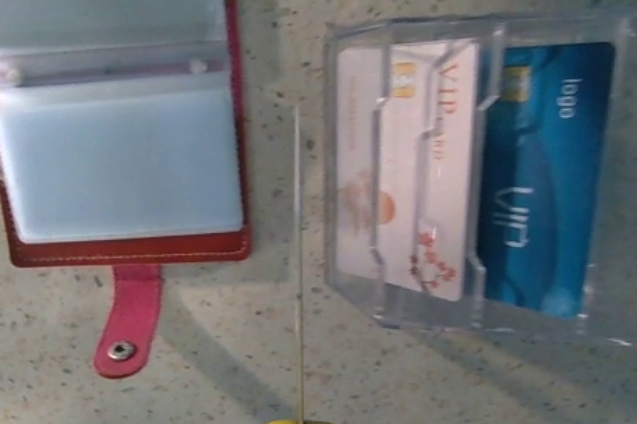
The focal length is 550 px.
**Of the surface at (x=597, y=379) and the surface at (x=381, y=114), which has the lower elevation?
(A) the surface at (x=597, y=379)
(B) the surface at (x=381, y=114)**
A

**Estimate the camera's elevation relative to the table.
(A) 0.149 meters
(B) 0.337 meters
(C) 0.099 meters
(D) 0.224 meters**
D

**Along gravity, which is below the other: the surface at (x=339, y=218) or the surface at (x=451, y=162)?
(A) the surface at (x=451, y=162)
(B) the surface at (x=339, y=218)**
B

